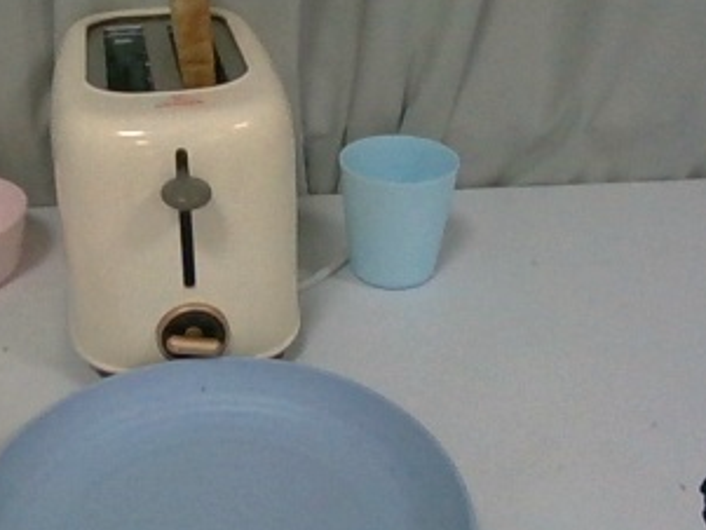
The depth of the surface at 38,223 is 0.70 m.
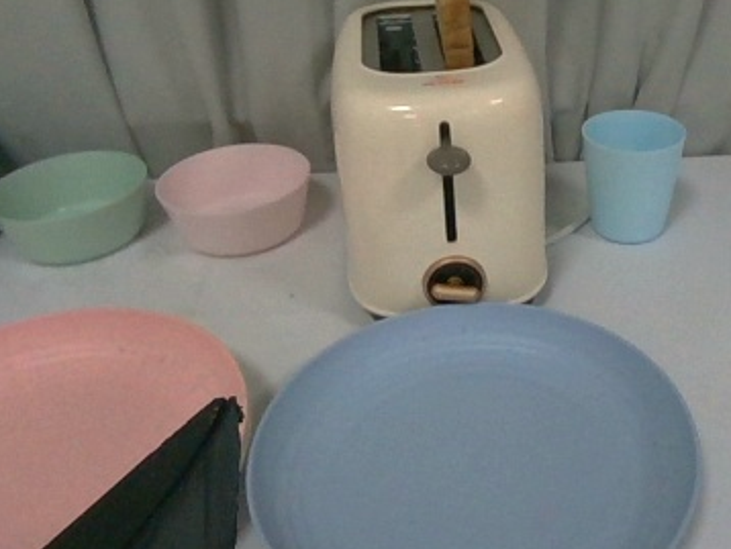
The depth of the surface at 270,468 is 0.43 m.
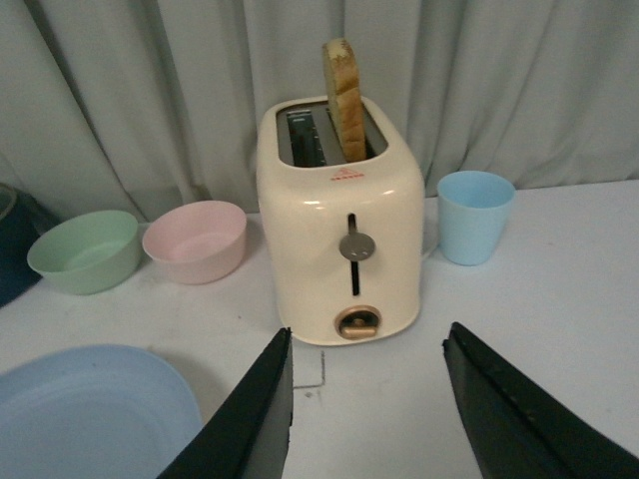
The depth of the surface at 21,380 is 0.35 m.
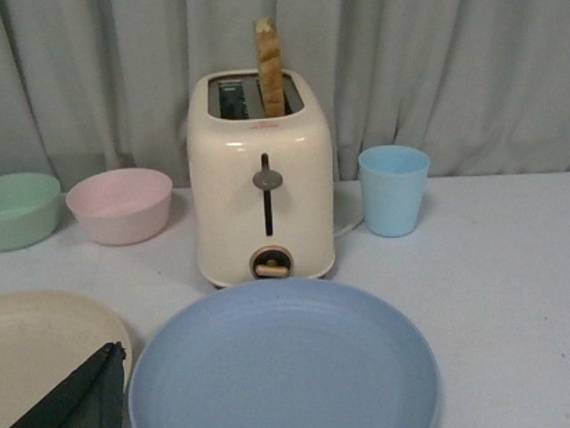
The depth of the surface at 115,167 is 0.71 m.
